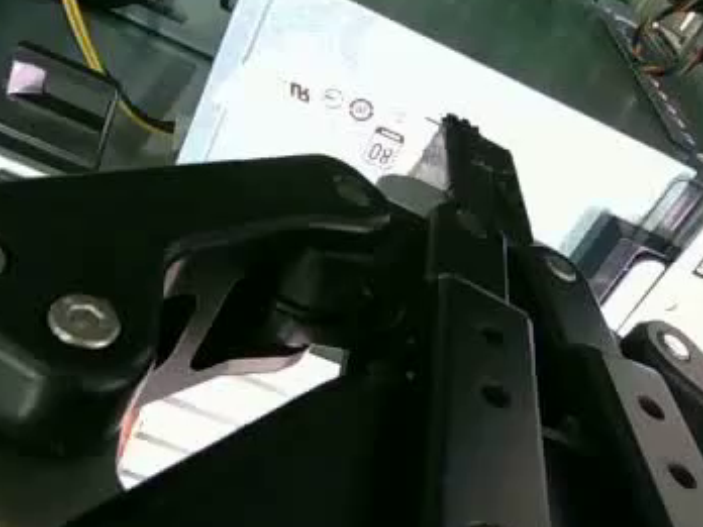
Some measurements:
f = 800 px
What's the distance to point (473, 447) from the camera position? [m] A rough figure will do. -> It's roughly 0.07 m from the lens.
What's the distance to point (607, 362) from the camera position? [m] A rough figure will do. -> It's roughly 0.10 m from the lens.
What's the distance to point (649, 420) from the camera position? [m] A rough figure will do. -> It's roughly 0.09 m from the lens.
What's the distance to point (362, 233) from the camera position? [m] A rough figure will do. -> It's roughly 0.11 m from the lens.
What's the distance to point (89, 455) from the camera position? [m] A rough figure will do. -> It's roughly 0.08 m from the lens.
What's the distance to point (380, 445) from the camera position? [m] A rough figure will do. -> It's roughly 0.09 m from the lens.
